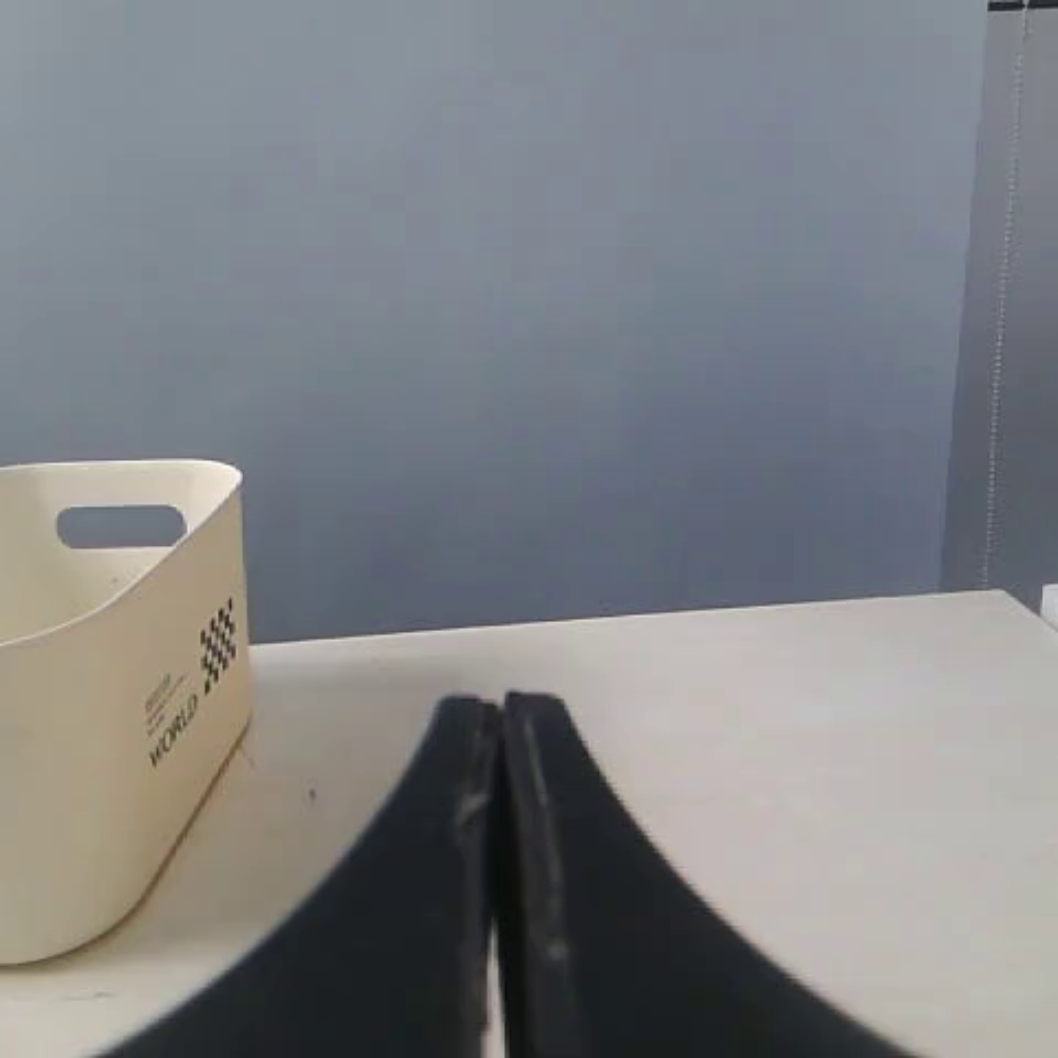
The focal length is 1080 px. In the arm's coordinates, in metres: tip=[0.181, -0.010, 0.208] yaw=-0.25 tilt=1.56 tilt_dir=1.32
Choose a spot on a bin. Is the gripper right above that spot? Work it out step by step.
Bin: pixel (7, 706)
Spot straight below the gripper: below the image
Offset right in the image ≈ -0.183 m
Offset up in the image ≈ 0.236 m
Image right, in the arm's axes = (cos(yaw), sin(yaw)) = (cos(-0.25), sin(-0.25)) = (0.969, -0.247)
Image up, in the arm's axes = (-sin(yaw), cos(yaw)) = (0.247, 0.969)
Move = offset right × image right + offset up × image up = -0.183 × (0.969, -0.247) + 0.236 × (0.247, 0.969) = (-0.119, 0.274) m
Goal = tip + move = (0.181, -0.010) + (-0.119, 0.274) = (0.062, 0.264) m
Length of the move = √((-0.119)² + 0.274²) = 0.299 m
Lined up (within 0.02 m)? 0.299 ≥ 0.02, so no
